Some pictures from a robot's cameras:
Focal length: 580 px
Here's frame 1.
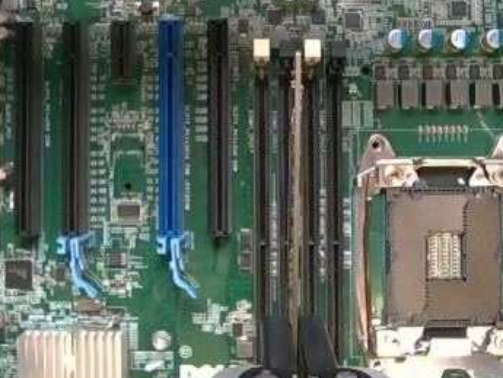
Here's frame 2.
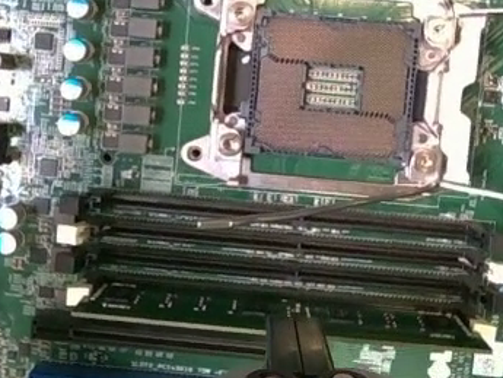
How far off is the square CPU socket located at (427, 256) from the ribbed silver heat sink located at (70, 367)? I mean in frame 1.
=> Somewhere around 15.8 centimetres.
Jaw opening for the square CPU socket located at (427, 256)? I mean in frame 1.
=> Something like 4.9 centimetres.
